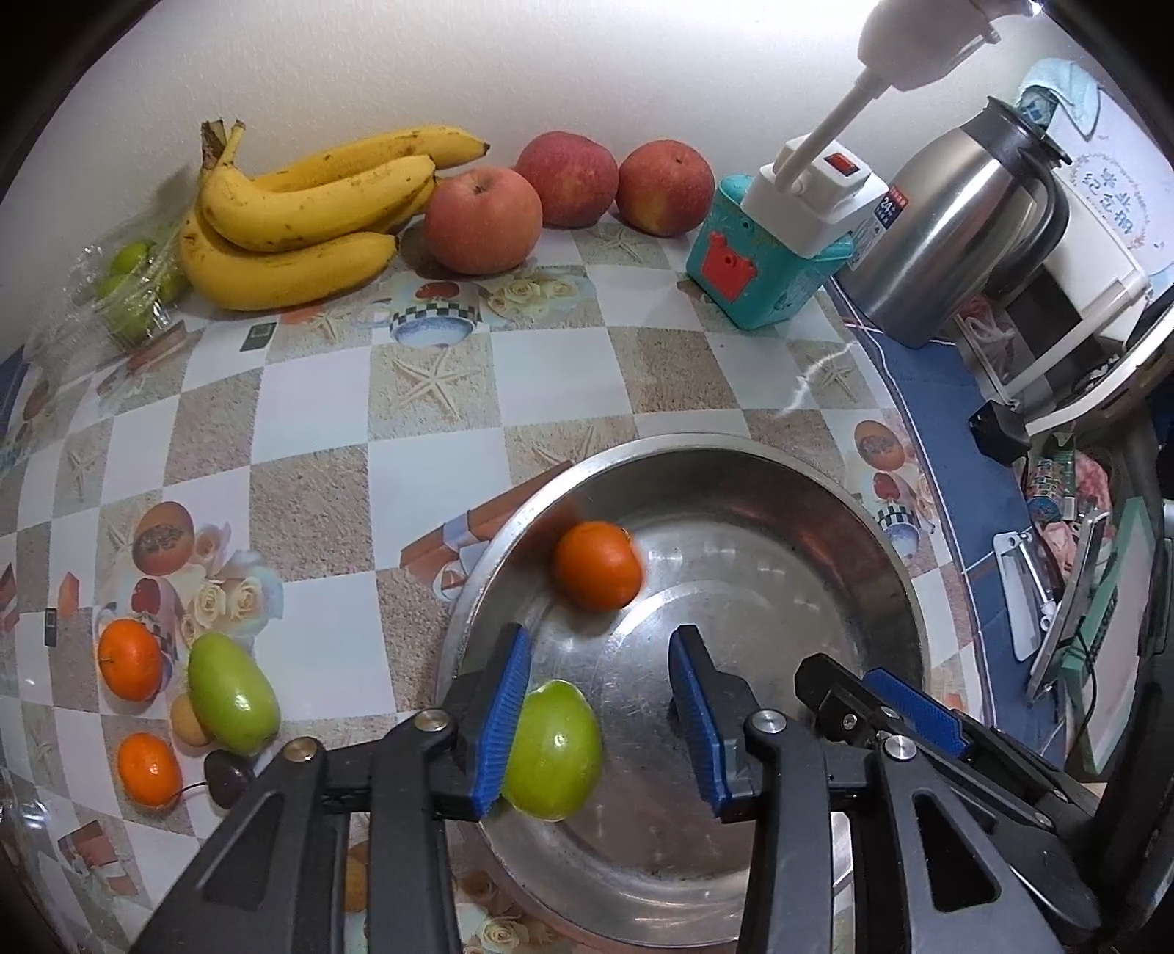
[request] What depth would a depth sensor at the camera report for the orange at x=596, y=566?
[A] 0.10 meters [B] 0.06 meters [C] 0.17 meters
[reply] C
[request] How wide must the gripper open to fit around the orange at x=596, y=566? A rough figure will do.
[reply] 0.03 meters
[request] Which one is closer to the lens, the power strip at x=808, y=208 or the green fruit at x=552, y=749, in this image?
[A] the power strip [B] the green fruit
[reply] B
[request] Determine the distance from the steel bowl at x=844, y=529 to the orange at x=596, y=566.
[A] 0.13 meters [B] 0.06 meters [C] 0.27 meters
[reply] A
